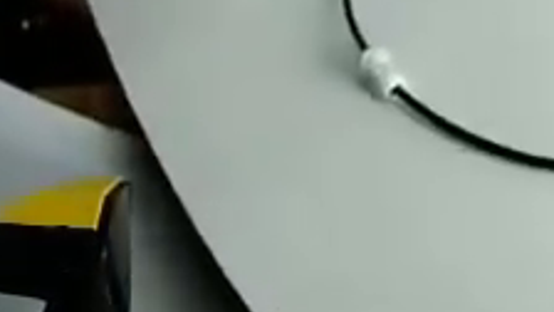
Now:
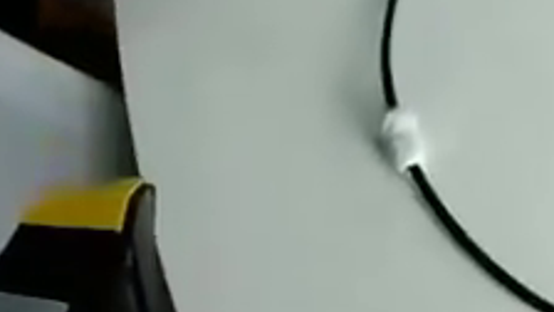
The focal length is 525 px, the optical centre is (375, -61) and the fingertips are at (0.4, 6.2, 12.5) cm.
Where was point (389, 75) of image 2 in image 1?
[356, 27]
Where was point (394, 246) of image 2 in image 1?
[394, 152]
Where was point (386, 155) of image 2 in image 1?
[371, 88]
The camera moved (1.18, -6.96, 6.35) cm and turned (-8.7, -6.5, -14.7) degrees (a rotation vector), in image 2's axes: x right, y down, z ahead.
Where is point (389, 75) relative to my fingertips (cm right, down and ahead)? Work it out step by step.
Match in image 1: (356, 27)
Lens distortion: small
With the camera's turn undone = (356, 27) rotated by (8.7, 6.5, 14.7) degrees = (404, -53)
Parallax in y = -53 − 75 = -128 px
Pixels from centre = -53 − (-61) = 8 px
Depth = (focal length × move down − pixels from centre × move ahead) / parallax = (525 × (-6.96) − 8 × 6.35) / (-128) = (-3654 − 50.8) / (-128) = -3704.8 / (-128) = 28.9 cm
Right of the camera ≈ 0.8 cm
Down from the camera ≈ 7.7 cm
Offset = (right, down, depth) − fingertips = (0.8, 7.7, 28.9) − (0.4, 6.2, 12.5) = (0.4, 1.5, 16.4) cm
Would the fingertips close on that exact spot? no
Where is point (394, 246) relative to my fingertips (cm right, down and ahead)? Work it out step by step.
Match in image 1: (394, 152)
Lens distortion: too large to triangulate
Depth ≈ 22.6 cm
Right of the camera ≈ 0.9 cm
Down from the camera ≈ 15.0 cm
Offset = (right, down, depth) − fingertips = (0.9, 15.0, 22.6) − (0.4, 6.2, 12.5) = (0.5, 8.8, 10.1) cm
Would the fingertips close on that exact spot? no
